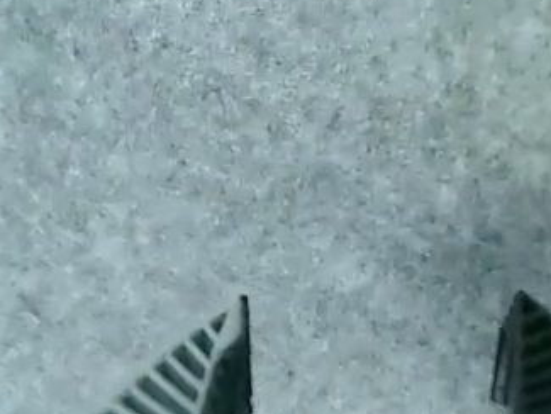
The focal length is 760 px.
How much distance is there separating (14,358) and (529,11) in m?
0.153

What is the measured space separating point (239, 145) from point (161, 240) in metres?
0.031

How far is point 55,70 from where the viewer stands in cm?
19.9

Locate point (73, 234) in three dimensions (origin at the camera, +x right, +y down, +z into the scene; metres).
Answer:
(-0.051, 0.007, 0.198)

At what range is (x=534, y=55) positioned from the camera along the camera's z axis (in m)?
0.171

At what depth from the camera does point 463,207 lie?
0.574 feet

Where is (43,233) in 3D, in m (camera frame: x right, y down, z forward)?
(-0.059, 0.007, 0.200)

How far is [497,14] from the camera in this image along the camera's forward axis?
17.3 cm

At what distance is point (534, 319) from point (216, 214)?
0.092 metres

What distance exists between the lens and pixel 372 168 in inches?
7.08

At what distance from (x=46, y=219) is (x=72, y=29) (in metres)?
0.048

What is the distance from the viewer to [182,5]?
0.626ft

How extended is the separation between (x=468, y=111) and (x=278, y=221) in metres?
0.052

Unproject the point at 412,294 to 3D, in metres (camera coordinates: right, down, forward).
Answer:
(0.032, 0.021, 0.178)

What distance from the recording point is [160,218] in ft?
0.632

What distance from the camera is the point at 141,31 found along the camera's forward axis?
193 mm

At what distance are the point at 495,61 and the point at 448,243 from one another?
43 millimetres

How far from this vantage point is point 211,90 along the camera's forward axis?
189 millimetres
